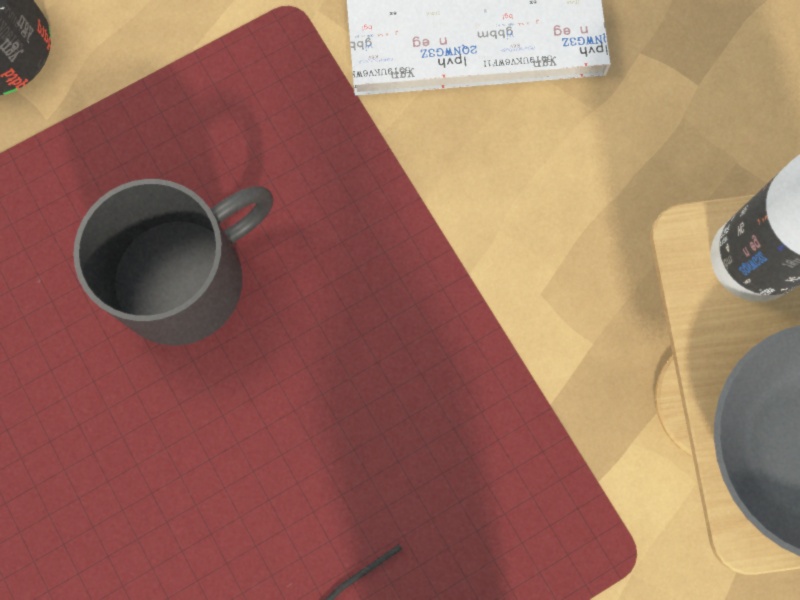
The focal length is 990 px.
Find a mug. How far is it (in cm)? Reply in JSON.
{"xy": [165, 257], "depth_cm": 63.1}
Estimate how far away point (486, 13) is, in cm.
65.5
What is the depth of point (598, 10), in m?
0.66
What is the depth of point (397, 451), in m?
0.61
